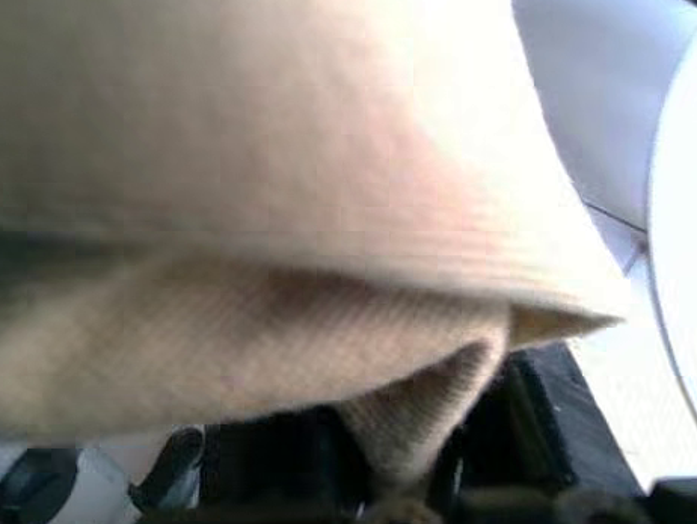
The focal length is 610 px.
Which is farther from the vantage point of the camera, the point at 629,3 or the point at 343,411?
the point at 629,3

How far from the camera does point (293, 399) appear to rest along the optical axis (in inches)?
2.49

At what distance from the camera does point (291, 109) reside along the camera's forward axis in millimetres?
74

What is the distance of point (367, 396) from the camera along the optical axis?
0.216 ft

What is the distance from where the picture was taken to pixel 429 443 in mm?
64

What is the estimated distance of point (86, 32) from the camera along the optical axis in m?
0.069

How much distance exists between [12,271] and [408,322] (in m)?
0.047

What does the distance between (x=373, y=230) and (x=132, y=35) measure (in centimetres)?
3.7

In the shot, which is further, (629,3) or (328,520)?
(629,3)

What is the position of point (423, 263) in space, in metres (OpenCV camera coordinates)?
(0.008, 0.000, 0.066)

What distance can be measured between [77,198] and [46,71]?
15mm

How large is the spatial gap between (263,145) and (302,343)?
2.4cm

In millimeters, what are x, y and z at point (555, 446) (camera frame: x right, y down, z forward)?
(21, 19, 65)

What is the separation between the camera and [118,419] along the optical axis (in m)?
0.068

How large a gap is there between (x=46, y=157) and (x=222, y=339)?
2.9 centimetres

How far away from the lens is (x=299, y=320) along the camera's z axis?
0.221ft

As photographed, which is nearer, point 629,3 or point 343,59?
point 343,59

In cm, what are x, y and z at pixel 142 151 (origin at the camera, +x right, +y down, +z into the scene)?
(-2.4, -1.3, 7.0)

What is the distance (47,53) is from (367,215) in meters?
0.042

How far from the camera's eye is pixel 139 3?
0.232 feet

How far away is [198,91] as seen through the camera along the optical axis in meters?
0.071
